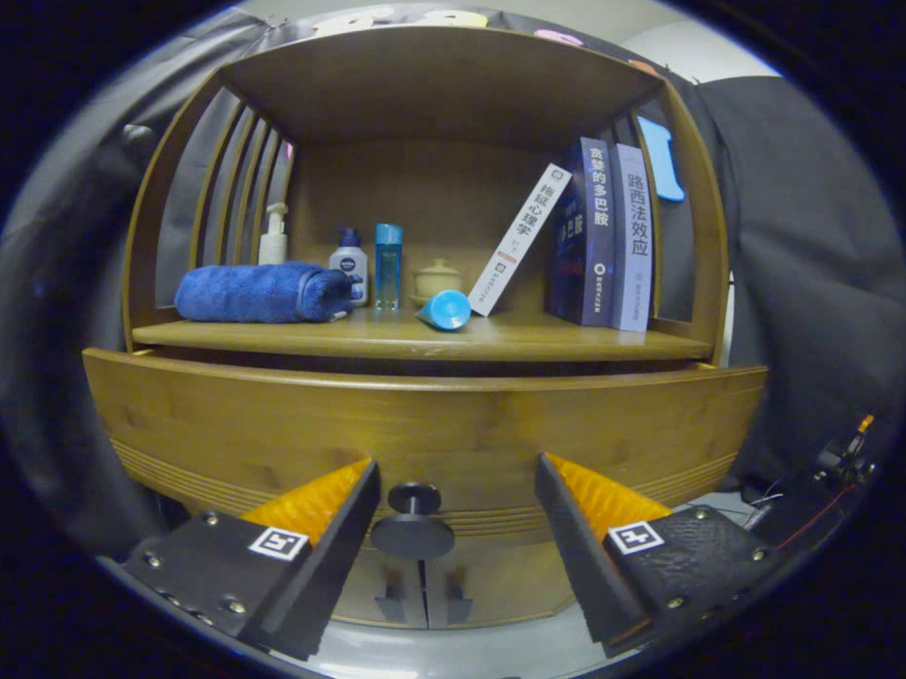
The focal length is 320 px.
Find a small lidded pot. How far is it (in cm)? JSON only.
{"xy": [438, 278], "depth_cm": 43.0}
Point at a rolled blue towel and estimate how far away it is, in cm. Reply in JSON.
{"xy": [264, 293], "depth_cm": 23.6}
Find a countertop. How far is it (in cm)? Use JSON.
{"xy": [414, 341], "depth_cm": 19.9}
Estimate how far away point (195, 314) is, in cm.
22.8
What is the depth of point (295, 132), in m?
0.386
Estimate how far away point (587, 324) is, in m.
0.329
